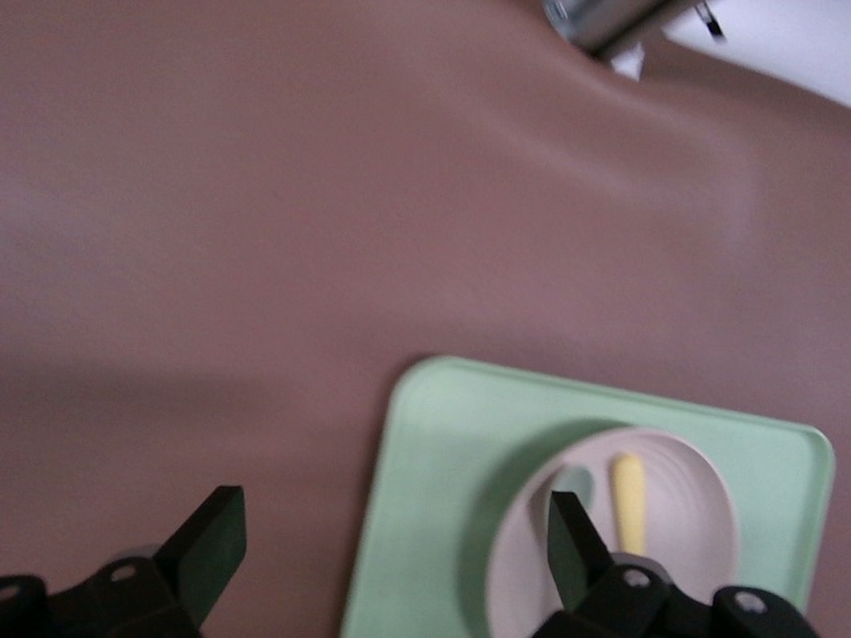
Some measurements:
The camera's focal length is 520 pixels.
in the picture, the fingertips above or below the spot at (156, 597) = Above
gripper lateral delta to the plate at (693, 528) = Right: 20.0 cm
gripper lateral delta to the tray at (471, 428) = Right: 3.6 cm
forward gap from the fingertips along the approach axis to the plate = 19.5 cm
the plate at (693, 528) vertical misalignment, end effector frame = Down: 10.2 cm
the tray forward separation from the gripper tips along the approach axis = 16.2 cm
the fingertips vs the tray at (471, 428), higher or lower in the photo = Lower
